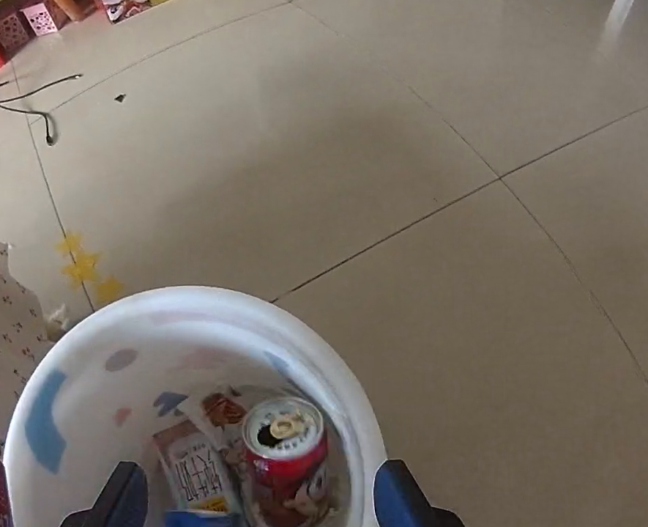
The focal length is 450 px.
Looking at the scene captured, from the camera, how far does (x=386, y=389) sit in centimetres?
48.3

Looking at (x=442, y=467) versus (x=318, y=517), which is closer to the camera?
(x=318, y=517)

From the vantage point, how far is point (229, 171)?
62.4 centimetres

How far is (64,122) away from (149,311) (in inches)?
27.00

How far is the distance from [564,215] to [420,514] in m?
0.634

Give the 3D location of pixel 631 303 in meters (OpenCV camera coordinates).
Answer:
(0.448, 0.031, 0.545)

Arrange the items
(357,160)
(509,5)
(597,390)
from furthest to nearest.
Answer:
1. (509,5)
2. (357,160)
3. (597,390)

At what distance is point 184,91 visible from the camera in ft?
2.342

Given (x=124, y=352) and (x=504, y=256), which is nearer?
(x=124, y=352)

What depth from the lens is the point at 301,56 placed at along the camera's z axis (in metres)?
0.758

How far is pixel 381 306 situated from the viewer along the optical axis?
0.529 m

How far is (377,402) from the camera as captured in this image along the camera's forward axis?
0.475 metres

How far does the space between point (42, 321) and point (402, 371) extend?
398 millimetres

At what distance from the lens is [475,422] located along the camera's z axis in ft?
1.531

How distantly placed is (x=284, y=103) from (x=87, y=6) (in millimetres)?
657

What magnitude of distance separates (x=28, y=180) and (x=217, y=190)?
1.128 ft

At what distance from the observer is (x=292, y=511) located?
25.4cm

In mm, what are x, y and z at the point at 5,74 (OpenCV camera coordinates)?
(-713, -497, 810)

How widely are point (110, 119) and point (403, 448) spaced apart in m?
0.677

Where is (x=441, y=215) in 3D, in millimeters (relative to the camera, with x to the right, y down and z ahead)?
(157, -68, 594)

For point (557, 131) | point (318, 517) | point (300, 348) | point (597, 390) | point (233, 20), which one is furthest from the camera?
point (233, 20)

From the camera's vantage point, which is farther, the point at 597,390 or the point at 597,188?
the point at 597,188

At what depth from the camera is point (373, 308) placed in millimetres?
528
